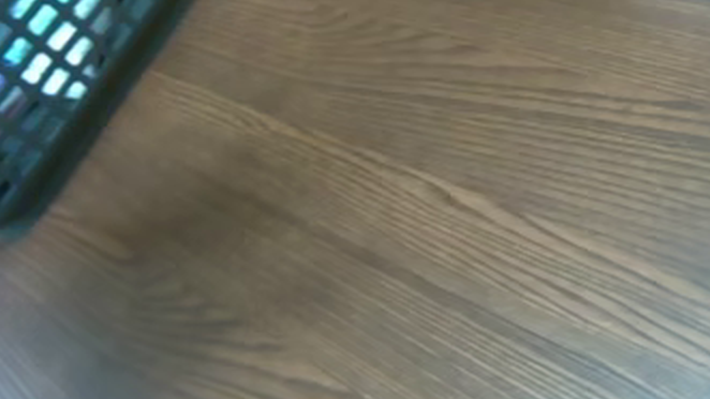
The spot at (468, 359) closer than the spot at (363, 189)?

Yes

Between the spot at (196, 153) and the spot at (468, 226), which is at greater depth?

spot at (196, 153)

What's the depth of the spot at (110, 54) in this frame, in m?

0.702

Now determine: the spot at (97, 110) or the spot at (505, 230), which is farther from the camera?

spot at (97, 110)

